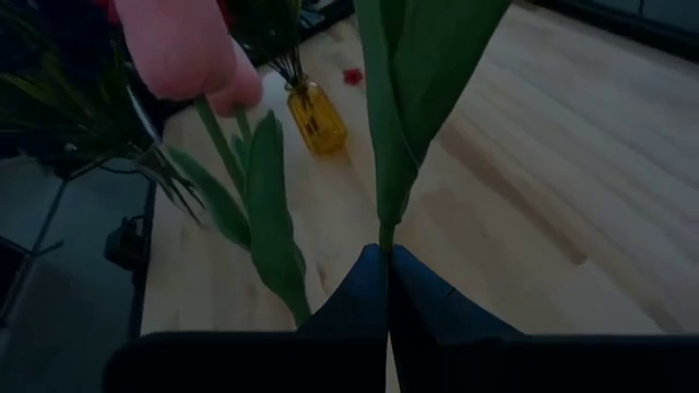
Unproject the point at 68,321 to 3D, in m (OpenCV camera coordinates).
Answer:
(-1.462, 0.632, 1.806)

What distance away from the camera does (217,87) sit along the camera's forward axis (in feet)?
0.400

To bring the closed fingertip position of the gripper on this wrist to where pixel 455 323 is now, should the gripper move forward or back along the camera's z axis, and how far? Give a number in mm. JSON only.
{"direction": "back", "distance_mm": 49}

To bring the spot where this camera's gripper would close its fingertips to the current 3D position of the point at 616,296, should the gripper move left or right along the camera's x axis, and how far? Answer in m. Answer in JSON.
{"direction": "right", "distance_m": 0.202}

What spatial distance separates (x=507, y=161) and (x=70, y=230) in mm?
2873

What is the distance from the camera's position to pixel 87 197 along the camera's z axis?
2.577m

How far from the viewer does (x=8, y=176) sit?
2.924 m

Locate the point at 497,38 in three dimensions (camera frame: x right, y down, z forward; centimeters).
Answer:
(22.8, -25.2, 55.4)

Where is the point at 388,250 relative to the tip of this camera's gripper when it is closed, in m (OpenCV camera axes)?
(0.000, -0.004, -0.009)

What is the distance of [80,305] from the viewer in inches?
72.88

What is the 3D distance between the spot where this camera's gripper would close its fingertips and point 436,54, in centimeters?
5.9

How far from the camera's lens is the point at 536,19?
0.548 m

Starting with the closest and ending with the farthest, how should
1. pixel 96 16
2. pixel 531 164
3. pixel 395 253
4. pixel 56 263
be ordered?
pixel 395 253 → pixel 96 16 → pixel 531 164 → pixel 56 263

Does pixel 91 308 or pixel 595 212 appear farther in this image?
pixel 91 308

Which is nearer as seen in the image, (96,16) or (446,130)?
(96,16)

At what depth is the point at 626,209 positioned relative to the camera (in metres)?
0.322

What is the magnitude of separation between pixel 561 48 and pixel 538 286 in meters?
0.360

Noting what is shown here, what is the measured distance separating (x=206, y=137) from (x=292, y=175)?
27.3cm

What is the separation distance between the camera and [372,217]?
0.422 meters

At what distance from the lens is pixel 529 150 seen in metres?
0.402

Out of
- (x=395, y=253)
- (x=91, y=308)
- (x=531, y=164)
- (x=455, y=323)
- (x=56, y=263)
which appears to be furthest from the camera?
(x=56, y=263)

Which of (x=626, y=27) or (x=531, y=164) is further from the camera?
(x=626, y=27)

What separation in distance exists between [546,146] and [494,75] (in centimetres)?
15.7

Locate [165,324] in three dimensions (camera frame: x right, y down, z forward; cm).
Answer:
(-23.0, 15.6, 43.5)

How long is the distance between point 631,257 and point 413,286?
315 millimetres

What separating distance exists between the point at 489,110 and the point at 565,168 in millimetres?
131

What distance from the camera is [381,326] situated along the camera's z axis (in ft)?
0.197
